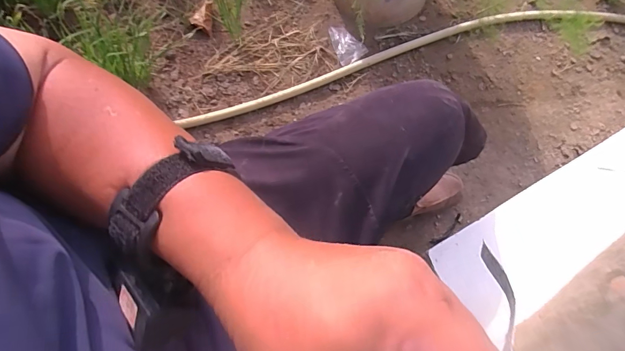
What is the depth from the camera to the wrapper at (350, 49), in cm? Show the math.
Edges: (331, 26), (347, 65)
Actual size parallel to the image plane ≈ 10.7 cm
Apparent size = √((347 − 331)² + (65 − 26)²) = 42 px
Focal length ≈ 380 px
Distance from the camera = focal length × actual size / apparent size = 380 × 10.7 / 42 = 96.8 cm
